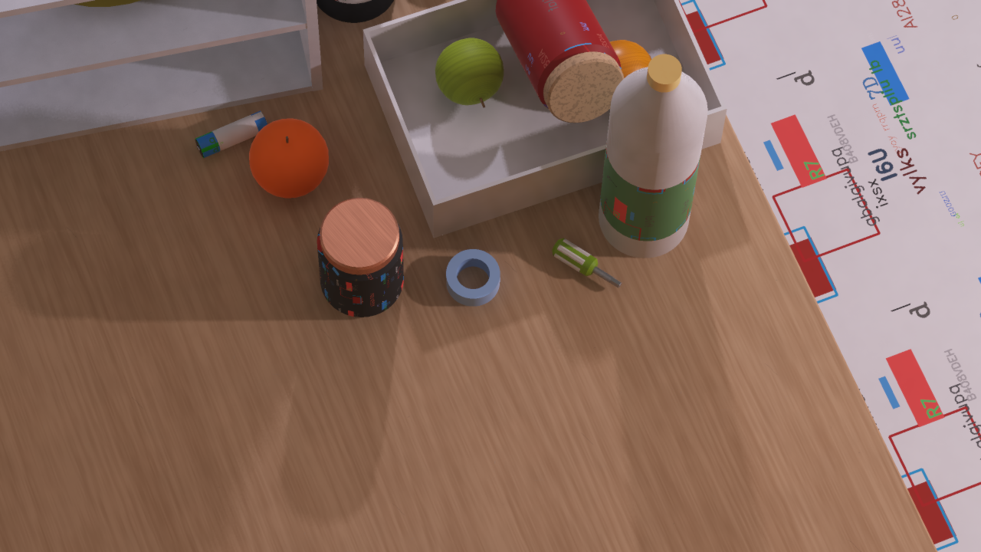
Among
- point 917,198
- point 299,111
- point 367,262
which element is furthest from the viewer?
point 917,198

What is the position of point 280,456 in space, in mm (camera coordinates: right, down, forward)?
(-197, 169, 2951)

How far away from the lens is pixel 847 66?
3819 mm

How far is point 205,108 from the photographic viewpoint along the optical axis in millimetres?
3088

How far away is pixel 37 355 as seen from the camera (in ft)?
9.805

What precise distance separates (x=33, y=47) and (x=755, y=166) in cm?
109.8

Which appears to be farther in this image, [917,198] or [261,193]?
[917,198]

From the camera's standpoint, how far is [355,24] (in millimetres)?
3136

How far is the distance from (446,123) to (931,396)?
838mm

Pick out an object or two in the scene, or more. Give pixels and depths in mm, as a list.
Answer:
- battery (231, 134): 3063 mm

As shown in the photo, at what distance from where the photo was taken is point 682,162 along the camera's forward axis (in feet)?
9.379

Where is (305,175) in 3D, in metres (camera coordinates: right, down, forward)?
(-0.177, -0.096, 3.007)

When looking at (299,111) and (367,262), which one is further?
(299,111)

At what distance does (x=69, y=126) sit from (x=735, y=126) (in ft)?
3.286

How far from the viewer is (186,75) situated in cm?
309.9

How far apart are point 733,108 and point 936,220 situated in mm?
279

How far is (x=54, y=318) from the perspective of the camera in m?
3.004

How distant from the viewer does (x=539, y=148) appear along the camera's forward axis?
121.30 inches
